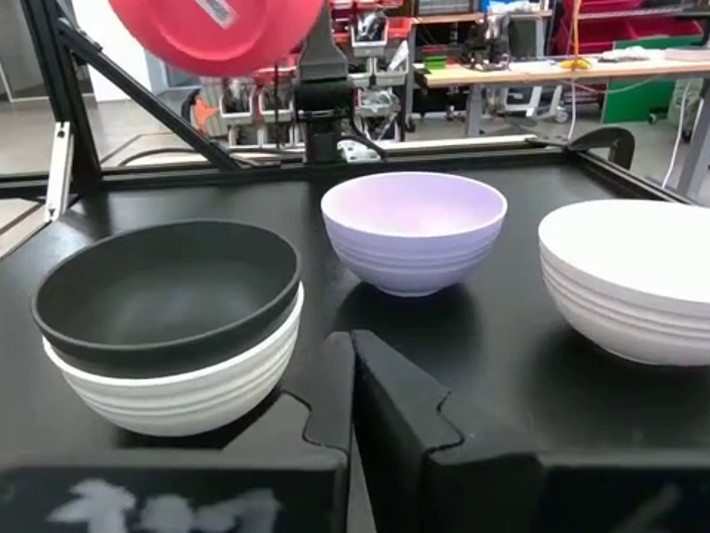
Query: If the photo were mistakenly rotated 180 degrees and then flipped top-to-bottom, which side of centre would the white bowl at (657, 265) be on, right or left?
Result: left
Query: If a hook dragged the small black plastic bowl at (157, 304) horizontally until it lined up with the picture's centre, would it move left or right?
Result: right
